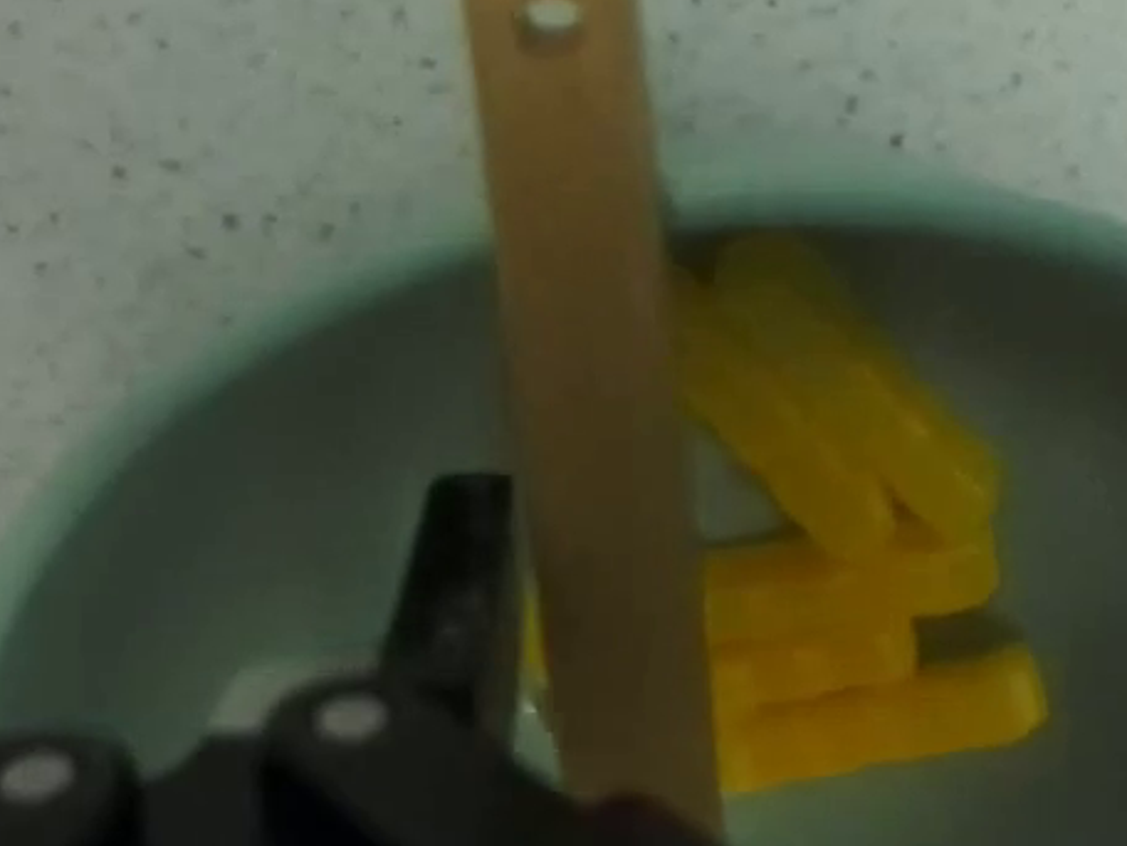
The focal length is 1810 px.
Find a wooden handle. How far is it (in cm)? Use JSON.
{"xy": [562, 107], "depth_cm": 13.4}
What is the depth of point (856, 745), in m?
0.258
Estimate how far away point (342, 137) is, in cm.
24.2
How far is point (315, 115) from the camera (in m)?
0.240
